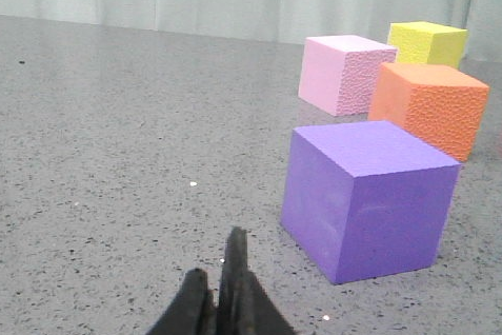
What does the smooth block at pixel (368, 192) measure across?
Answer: 3.2 in
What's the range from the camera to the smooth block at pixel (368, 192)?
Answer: 9.2 in
